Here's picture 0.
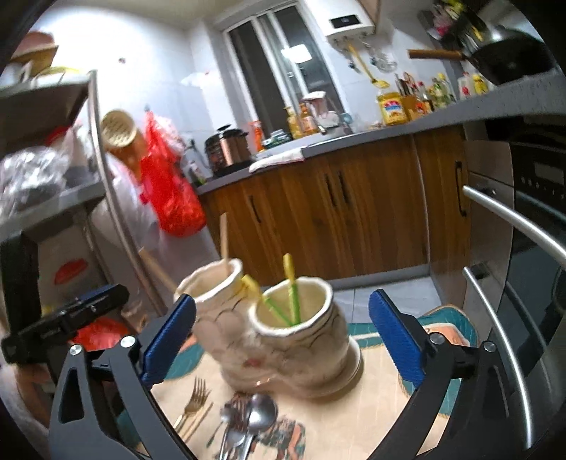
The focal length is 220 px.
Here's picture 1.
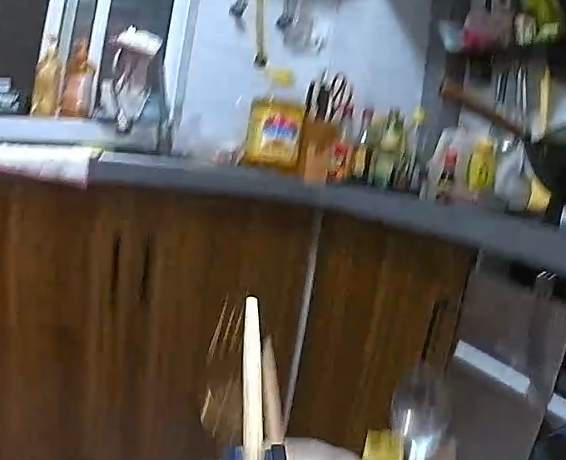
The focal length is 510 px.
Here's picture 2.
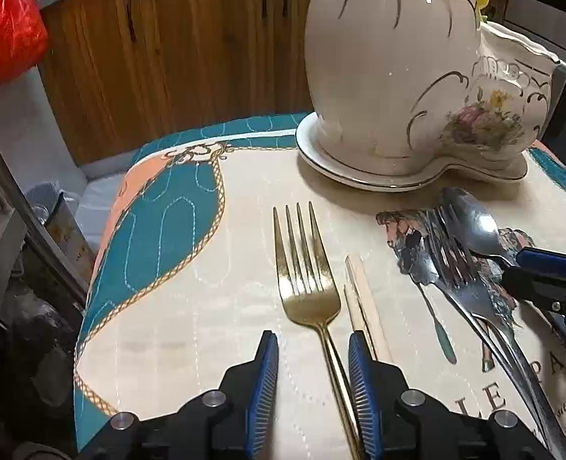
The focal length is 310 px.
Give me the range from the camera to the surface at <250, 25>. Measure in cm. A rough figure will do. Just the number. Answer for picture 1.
157
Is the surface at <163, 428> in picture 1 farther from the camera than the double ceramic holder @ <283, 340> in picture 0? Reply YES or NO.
YES
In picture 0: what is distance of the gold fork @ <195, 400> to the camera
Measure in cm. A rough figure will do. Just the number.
22
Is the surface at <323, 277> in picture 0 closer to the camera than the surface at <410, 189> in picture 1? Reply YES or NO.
YES
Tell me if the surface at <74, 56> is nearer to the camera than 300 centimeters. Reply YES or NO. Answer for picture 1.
YES
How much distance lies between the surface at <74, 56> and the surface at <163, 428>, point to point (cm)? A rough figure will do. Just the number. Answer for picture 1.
116
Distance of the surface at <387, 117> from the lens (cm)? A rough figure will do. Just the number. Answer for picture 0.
105
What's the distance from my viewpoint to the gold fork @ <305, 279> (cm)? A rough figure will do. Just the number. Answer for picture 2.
15
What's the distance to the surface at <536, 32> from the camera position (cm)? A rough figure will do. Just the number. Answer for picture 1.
112
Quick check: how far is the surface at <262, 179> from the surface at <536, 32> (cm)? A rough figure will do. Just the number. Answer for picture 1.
80
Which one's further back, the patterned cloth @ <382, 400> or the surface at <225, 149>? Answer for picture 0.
surface at <225, 149>
